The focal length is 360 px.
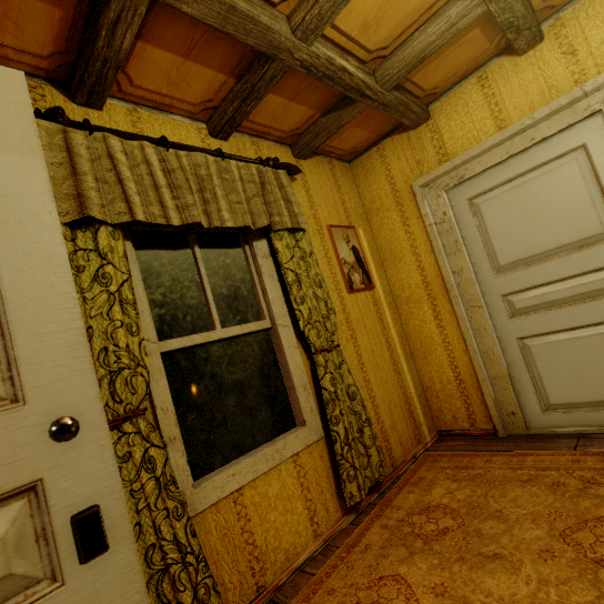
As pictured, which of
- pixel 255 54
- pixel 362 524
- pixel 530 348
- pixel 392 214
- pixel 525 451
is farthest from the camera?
pixel 392 214

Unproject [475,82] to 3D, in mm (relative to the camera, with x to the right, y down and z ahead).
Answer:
(1377, -1745, 2945)

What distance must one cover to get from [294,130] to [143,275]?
1800 millimetres

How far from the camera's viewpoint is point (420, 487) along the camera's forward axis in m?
2.55

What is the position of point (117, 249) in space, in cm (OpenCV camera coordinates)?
(-90, -25, 169)

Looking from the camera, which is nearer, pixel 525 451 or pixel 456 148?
pixel 525 451

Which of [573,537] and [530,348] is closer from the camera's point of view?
[573,537]

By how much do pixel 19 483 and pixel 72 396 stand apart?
0.18m

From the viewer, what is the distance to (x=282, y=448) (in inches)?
84.9

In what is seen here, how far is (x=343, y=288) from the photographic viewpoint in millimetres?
3094

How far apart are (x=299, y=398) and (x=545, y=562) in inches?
56.9

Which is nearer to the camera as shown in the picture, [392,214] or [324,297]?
[324,297]

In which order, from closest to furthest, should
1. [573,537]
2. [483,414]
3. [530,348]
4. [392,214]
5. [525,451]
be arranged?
[573,537]
[525,451]
[530,348]
[483,414]
[392,214]

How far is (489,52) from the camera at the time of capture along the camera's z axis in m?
2.78

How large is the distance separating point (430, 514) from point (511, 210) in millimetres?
2333

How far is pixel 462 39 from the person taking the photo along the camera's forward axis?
2541 millimetres

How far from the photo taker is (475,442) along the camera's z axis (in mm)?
3107

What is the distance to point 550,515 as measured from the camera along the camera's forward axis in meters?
1.89

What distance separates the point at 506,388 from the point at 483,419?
368mm

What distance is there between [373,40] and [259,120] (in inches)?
35.8

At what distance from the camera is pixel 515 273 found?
2.95m

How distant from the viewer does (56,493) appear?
706mm

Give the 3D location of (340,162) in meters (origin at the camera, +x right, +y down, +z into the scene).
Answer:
(0.38, -1.41, 3.67)
